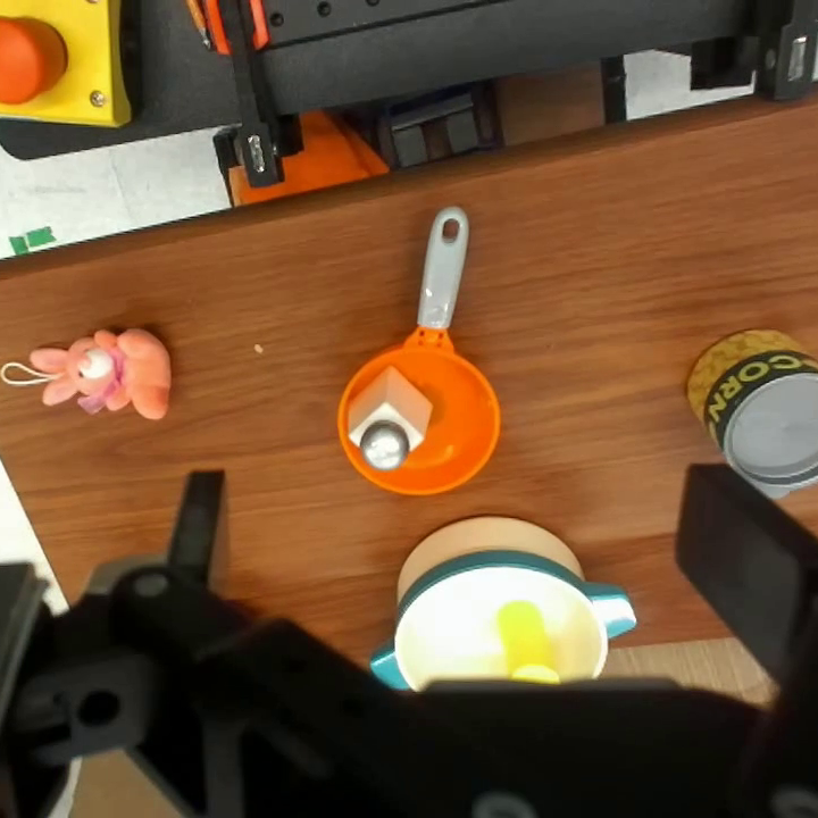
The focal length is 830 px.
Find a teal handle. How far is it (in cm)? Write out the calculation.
Pixel: (608, 598)
Opposite edges: (599, 583), (626, 632)
Apparent span = √((626 − 599)² + (632 − 583)²) = 56 px
True span ≈ 3.5 cm
Depth = focal length × true span ÷ apparent span = 830 × 3.5 ÷ 56 = 51.9 cm
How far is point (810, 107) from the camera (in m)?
0.401
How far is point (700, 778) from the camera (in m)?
0.083
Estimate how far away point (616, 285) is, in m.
0.451
